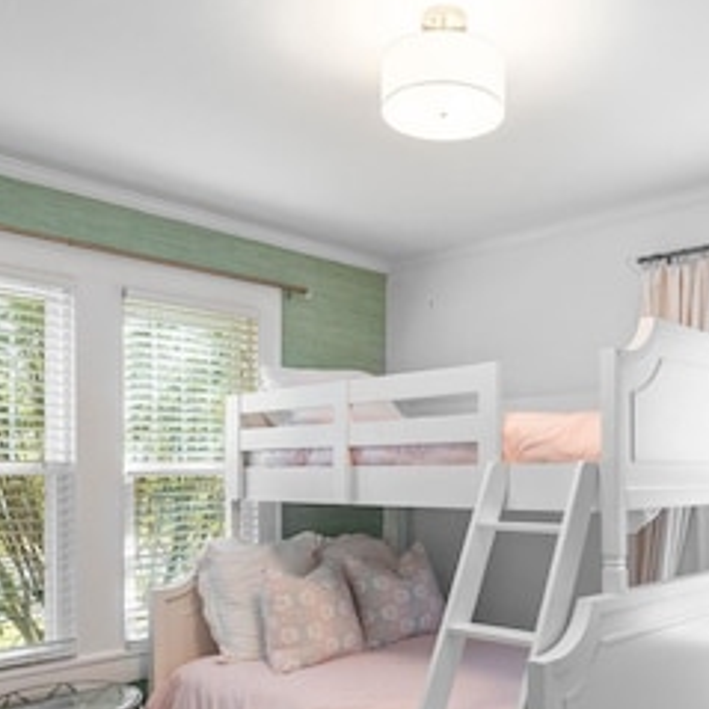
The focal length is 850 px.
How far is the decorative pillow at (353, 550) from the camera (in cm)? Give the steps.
Edges: (320, 549), (395, 551)
Physical span ~ 34.4 cm
Span in pixels = sqrt((395 - 320)**2 + (551 - 549)**2) = 75 px
Distance = focal length * physical span / span in pixels = 850 * 34.4 / 75 = 389.9 cm
